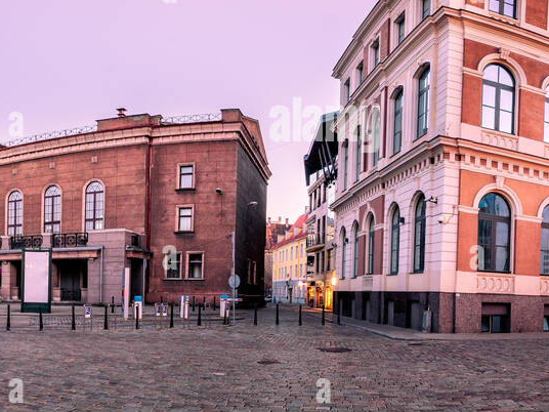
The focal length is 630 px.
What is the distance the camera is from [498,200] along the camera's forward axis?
2359cm

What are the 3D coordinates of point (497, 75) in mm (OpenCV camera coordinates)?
(8804, -5143, 23838)

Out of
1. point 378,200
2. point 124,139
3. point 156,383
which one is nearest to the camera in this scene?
point 156,383

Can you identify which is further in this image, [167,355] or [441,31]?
[441,31]

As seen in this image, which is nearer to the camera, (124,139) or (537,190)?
(537,190)

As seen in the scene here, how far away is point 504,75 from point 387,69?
653cm

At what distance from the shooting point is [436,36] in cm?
2364

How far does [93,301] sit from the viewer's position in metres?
46.3

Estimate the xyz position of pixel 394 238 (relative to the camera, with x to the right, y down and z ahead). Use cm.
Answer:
(545, 144, 2789)

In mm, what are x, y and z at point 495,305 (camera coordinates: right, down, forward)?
(8334, 3750, 23187)

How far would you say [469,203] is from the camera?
22742 millimetres

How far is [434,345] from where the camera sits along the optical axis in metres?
18.1

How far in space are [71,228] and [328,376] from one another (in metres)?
43.1

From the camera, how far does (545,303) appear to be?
955 inches

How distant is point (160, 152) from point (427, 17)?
29167 millimetres

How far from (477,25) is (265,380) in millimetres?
17179

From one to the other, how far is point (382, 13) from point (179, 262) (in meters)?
24.8

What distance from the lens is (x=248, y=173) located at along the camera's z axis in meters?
53.3

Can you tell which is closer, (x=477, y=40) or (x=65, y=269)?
(x=477, y=40)

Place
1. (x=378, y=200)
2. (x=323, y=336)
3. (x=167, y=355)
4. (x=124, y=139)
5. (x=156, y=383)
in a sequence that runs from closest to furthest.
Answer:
(x=156, y=383), (x=167, y=355), (x=323, y=336), (x=378, y=200), (x=124, y=139)

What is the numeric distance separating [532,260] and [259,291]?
35.8m

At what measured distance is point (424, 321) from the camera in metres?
22.6

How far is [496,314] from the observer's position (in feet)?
76.2
